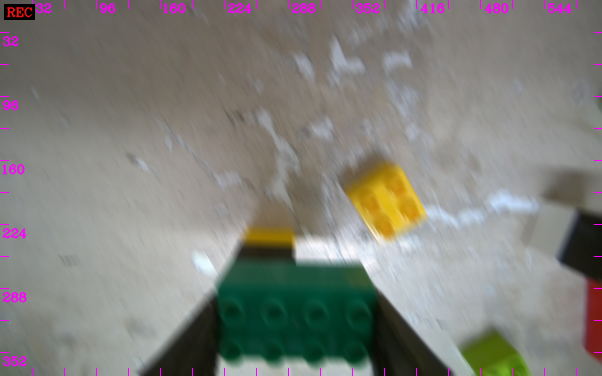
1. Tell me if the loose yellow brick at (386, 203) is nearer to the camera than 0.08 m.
No
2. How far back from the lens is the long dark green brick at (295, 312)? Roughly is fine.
About 0.08 m from the camera.
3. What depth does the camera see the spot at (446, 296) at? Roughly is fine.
Depth: 0.15 m.
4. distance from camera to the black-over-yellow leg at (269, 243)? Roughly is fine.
Maybe 0.12 m.
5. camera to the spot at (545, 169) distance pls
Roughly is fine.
Around 0.13 m.
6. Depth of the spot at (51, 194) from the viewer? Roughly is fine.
0.14 m.
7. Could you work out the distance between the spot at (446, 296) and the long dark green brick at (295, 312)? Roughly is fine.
That's roughly 0.14 m.
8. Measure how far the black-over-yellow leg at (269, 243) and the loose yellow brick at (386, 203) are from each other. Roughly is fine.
~0.07 m
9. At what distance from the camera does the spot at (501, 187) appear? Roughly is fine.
It's 0.14 m away.
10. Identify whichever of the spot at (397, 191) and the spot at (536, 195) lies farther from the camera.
It's the spot at (536, 195).
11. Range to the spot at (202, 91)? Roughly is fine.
Its depth is about 0.12 m.
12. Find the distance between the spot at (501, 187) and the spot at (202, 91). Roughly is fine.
My estimate is 0.20 m.
